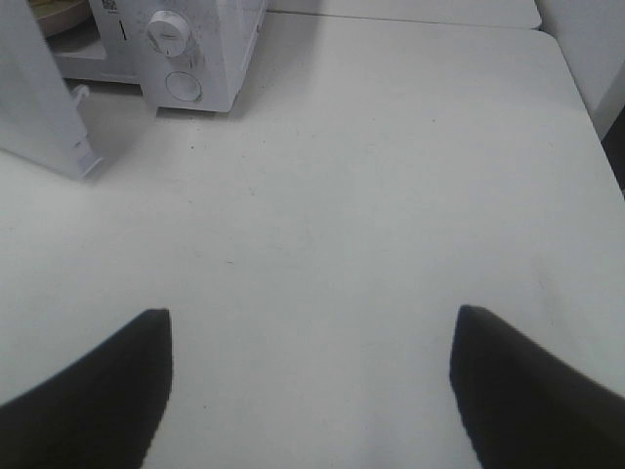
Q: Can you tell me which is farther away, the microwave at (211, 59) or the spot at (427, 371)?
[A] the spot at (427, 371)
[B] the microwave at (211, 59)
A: [B]
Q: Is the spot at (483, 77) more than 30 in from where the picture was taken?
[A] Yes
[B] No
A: [B]
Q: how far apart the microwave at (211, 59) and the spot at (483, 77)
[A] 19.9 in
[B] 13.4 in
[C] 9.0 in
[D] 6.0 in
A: [B]
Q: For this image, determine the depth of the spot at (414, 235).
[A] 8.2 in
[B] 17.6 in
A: [B]
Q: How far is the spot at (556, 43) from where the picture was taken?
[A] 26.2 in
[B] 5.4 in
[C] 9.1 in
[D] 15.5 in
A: [A]
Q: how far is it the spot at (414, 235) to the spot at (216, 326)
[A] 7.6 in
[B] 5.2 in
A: [A]
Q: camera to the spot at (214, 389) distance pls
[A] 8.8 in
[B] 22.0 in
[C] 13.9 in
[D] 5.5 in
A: [C]
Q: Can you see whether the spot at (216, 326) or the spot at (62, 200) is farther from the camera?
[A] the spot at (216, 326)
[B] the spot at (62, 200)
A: [B]
